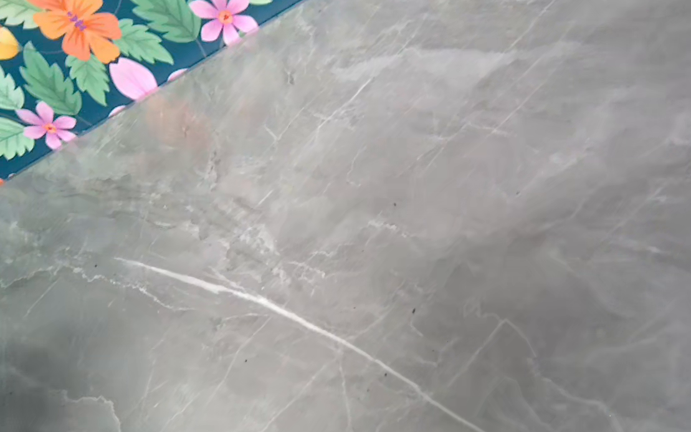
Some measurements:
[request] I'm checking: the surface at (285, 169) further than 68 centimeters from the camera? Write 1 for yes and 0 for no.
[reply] 0
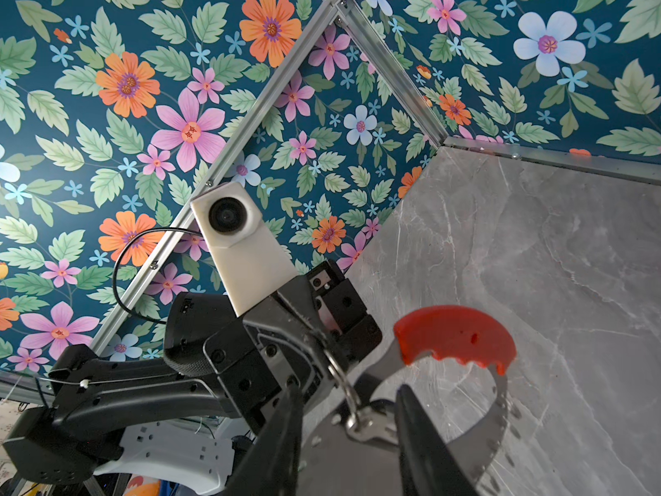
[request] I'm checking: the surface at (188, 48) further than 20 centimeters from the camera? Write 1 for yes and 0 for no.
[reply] 1
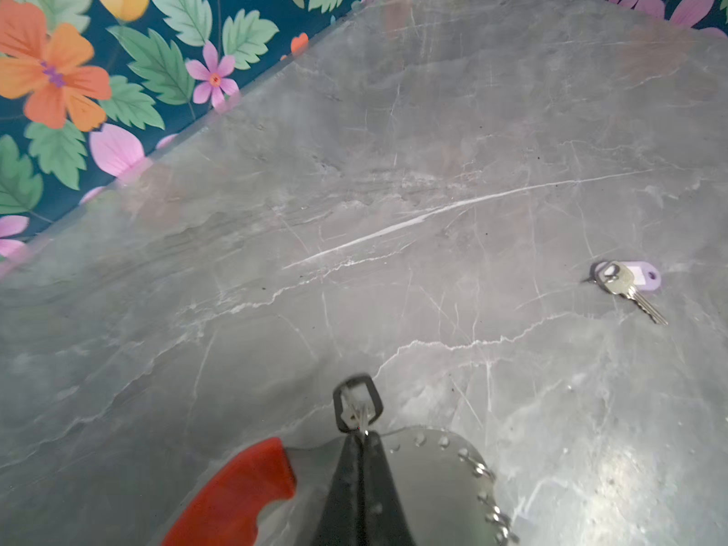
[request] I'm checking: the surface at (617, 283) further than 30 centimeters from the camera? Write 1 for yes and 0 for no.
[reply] 0
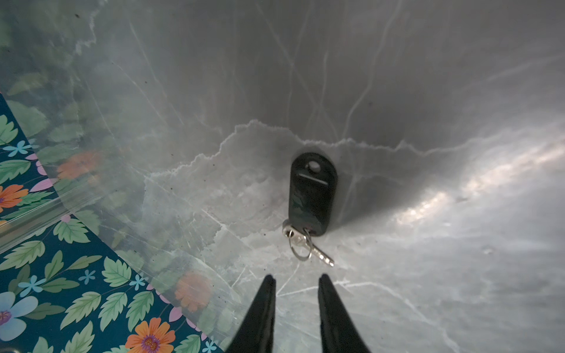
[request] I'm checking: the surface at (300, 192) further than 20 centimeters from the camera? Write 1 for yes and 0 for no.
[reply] 0
